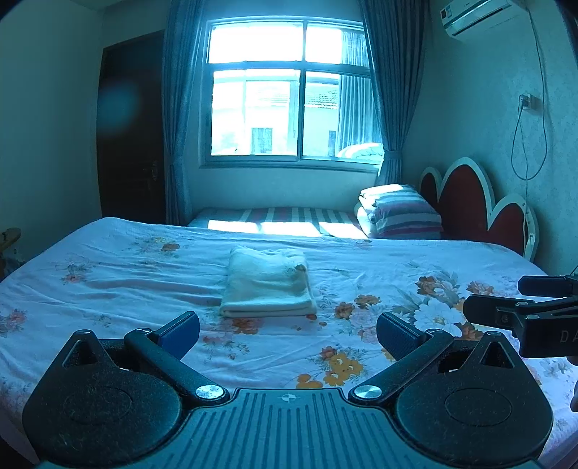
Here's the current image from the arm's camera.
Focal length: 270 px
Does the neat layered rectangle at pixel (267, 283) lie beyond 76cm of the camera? No.
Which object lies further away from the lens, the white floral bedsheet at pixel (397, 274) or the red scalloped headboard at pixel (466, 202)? red scalloped headboard
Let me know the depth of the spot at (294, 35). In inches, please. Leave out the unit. 75.5
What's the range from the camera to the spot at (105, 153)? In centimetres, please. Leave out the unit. 218.7
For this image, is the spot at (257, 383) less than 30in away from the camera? Yes.
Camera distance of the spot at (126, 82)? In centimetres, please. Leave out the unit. 192.2
